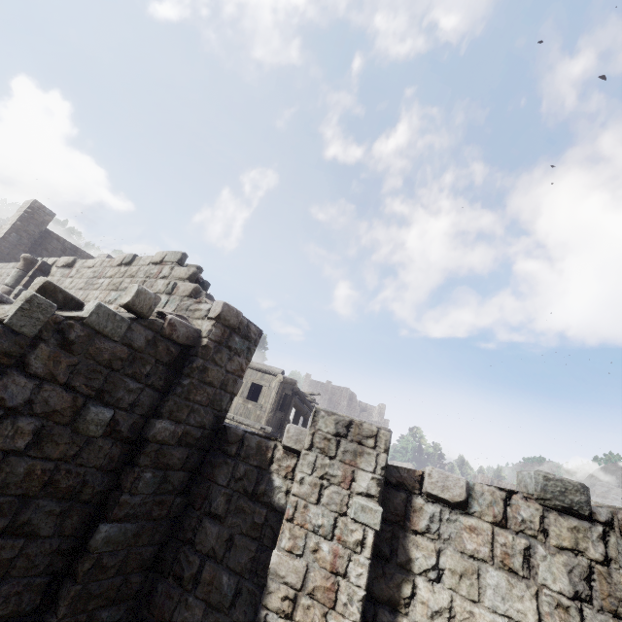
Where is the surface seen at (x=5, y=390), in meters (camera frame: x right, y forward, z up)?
(-3.48, 3.54, -0.90)

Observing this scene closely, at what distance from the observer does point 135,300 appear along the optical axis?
466 centimetres

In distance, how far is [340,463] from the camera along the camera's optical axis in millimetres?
4754

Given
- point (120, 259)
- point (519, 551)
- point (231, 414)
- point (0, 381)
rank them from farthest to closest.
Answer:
point (231, 414), point (120, 259), point (519, 551), point (0, 381)

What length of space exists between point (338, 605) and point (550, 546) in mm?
2908

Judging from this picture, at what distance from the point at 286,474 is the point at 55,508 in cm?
312

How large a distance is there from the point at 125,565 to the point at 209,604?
136 centimetres

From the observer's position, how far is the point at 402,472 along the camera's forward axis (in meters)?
4.88

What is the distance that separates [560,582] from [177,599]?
532 cm

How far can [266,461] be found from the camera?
5375 millimetres

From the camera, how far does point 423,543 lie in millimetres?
4414

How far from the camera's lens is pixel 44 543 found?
3926 mm

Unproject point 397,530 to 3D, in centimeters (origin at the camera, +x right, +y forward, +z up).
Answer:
(127, 454, -320)

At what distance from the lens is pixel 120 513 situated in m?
4.41

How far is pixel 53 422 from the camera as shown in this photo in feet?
12.9

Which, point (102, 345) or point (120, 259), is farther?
point (120, 259)

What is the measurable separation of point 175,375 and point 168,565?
2949mm

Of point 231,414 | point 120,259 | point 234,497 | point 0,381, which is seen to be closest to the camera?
point 0,381

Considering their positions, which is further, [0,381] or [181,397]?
[181,397]

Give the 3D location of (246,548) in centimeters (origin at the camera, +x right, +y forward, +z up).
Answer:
(-100, 482, -368)

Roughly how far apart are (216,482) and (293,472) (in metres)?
1.40

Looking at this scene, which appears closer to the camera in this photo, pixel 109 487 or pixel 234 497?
pixel 109 487

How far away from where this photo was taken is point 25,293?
144 inches
